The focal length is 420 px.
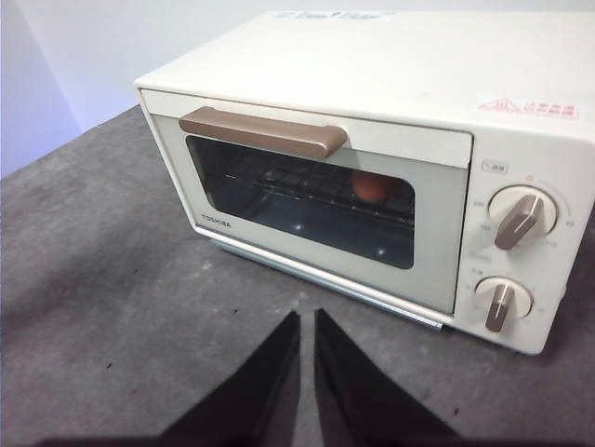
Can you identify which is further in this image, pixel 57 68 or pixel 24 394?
pixel 57 68

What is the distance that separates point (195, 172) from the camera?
411 millimetres

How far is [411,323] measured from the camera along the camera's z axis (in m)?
0.379

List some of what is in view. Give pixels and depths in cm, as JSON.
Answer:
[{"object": "oven", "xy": [418, 65], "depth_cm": 30.3}]

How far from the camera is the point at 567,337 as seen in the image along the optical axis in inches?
13.70

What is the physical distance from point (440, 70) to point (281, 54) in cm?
14.4

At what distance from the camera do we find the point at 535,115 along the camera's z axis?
0.746 feet

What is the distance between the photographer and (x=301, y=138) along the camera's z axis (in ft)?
0.891

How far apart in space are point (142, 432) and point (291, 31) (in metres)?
0.384

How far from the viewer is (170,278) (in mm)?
467

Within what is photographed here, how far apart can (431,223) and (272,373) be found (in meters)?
0.228

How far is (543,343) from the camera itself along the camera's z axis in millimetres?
299

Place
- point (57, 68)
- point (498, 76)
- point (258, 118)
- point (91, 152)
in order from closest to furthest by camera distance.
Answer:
point (498, 76) < point (258, 118) < point (91, 152) < point (57, 68)

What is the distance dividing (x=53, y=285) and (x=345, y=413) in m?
0.510

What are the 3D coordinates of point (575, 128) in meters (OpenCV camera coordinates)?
(0.136, -0.047, 0.211)

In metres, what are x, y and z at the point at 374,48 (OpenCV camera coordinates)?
(0.057, -0.142, 0.346)

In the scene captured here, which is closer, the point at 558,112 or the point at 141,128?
the point at 558,112

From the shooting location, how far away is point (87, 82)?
3.536ft
